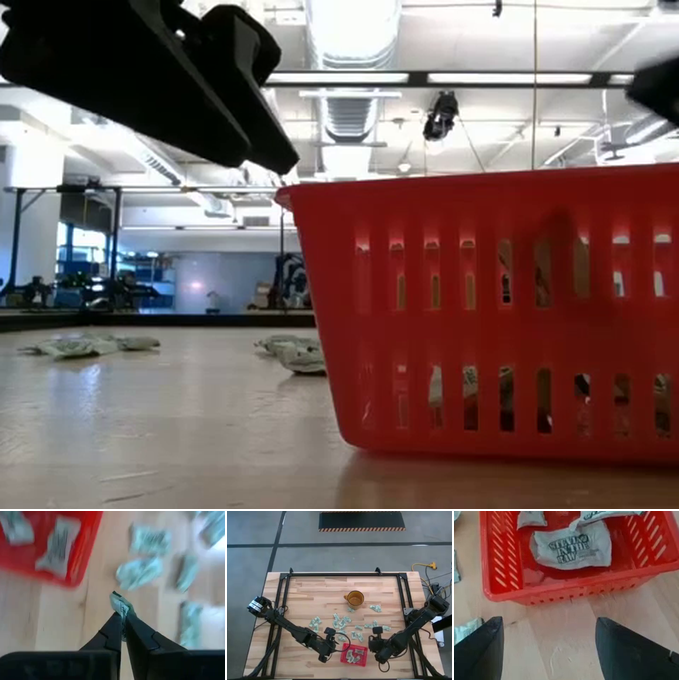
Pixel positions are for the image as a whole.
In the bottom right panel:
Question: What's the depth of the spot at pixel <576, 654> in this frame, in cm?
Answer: roughly 19.1 cm

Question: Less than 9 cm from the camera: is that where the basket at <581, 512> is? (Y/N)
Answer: N

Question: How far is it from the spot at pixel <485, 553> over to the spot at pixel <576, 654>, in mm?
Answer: roughly 93 mm

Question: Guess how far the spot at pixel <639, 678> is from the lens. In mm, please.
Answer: roughly 78 mm

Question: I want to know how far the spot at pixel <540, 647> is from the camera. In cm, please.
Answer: roughly 19.4 cm

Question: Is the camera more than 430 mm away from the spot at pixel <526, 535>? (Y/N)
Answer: N

